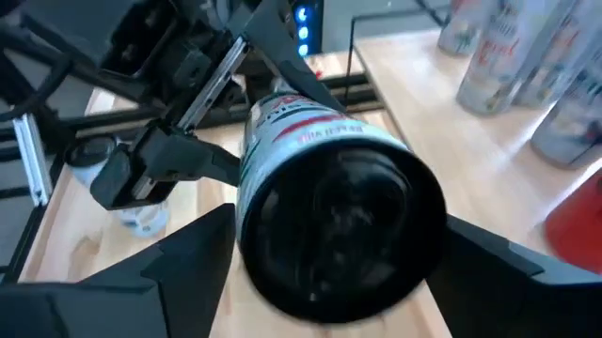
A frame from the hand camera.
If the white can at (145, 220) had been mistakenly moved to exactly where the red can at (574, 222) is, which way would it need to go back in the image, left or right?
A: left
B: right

A

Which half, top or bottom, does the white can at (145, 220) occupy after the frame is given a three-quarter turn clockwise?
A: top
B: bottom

B

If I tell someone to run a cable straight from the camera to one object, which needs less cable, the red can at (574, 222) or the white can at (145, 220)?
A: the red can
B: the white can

A

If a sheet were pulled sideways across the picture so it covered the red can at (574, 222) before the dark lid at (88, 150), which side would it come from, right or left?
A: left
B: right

B

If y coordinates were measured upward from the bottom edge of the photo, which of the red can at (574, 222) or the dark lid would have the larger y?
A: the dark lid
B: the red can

A

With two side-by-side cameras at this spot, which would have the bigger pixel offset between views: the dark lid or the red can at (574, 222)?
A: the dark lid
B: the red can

B

